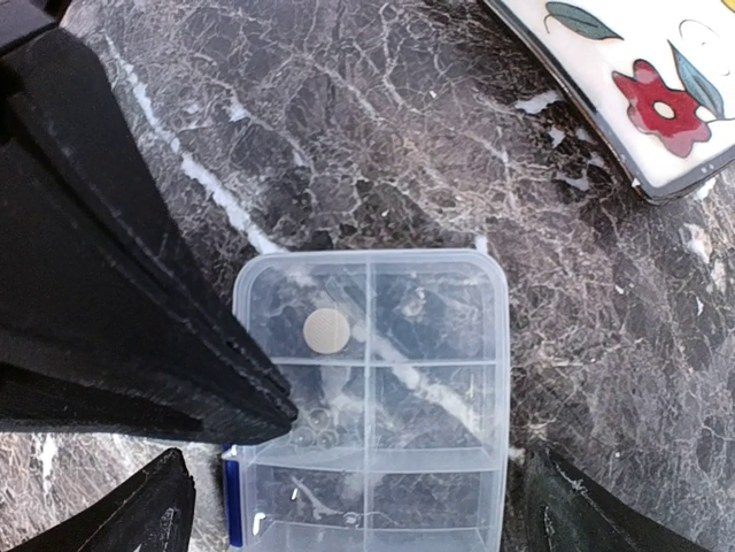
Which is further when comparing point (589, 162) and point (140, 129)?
point (140, 129)

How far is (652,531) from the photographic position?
4.8 centimetres

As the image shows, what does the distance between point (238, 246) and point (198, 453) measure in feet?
0.215

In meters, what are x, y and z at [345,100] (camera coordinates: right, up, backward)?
(-0.004, 0.058, -0.122)

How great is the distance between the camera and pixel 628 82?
0.333 ft

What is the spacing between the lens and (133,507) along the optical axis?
0.215 ft

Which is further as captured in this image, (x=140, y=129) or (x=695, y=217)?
(x=140, y=129)

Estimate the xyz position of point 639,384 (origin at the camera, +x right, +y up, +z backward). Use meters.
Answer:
(0.086, -0.033, -0.096)

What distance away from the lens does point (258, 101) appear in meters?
0.126

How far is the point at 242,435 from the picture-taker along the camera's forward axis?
0.234 ft

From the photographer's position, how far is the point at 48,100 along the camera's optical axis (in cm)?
3.5

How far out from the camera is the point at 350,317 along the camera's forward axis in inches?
4.28

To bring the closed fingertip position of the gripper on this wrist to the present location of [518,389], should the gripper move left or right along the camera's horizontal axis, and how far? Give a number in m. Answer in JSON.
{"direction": "right", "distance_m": 0.044}

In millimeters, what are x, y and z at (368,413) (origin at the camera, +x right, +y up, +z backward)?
(3, -37, -104)

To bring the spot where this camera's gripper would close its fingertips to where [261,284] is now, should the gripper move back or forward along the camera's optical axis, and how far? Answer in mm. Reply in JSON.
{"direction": "forward", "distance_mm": 19}

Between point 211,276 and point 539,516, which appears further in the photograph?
point 211,276

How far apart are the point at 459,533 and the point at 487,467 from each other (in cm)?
2.3

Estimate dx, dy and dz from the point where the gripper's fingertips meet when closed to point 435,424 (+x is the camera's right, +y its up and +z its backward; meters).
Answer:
(0.021, 0.012, -0.007)

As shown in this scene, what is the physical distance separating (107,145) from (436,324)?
8.9cm

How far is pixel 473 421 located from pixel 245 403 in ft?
0.216

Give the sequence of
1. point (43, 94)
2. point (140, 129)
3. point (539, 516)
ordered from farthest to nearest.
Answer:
point (140, 129) → point (539, 516) → point (43, 94)

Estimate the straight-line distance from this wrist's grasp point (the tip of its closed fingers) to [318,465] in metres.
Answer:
0.011

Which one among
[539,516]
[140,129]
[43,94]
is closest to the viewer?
[43,94]

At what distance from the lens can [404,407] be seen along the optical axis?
103 millimetres

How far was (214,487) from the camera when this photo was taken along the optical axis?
0.104m

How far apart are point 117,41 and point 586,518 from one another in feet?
0.813

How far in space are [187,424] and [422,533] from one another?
2.89 inches
